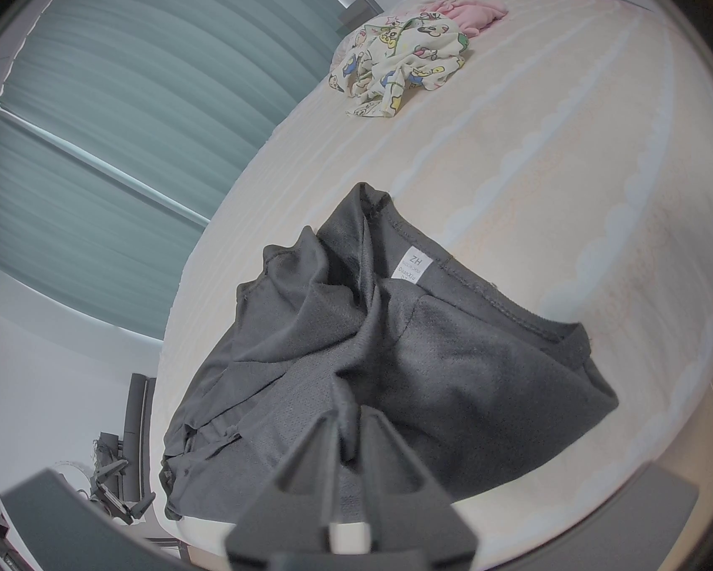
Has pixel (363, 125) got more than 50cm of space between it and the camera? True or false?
false
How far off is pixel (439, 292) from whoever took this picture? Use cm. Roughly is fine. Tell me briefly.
Maybe 11cm.
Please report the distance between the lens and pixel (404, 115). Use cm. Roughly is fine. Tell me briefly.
That's 22cm.
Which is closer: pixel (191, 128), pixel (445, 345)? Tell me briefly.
Should be pixel (445, 345).
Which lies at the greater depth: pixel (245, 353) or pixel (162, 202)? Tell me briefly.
Looks like pixel (162, 202).
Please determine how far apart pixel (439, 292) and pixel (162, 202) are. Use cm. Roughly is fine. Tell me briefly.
Somewhere around 187cm.
